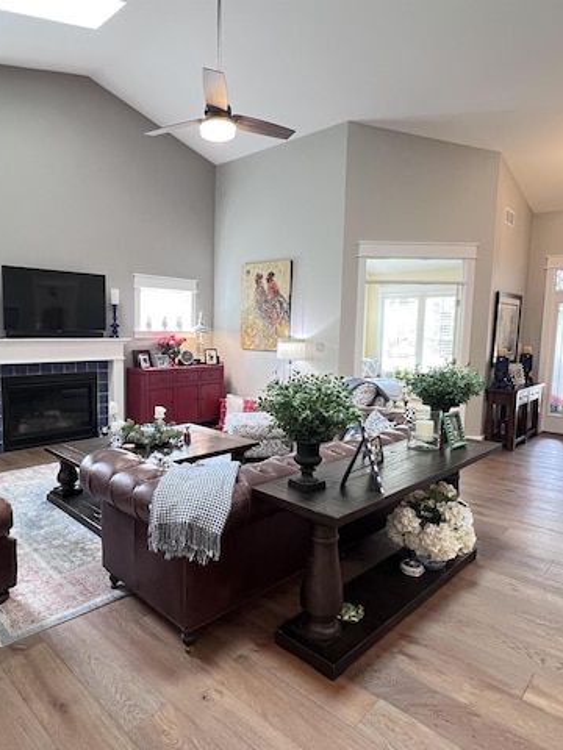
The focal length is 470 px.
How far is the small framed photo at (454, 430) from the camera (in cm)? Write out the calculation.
Opposite edges: (452, 408), (460, 447)
Physical size ≈ 26.0 cm
Apparent size = √((460 - 452)² + (447 - 408)²) = 40 px
Distance = focal length · physical size / apparent size = 470 · 26.0 / 40 = 305.5 cm
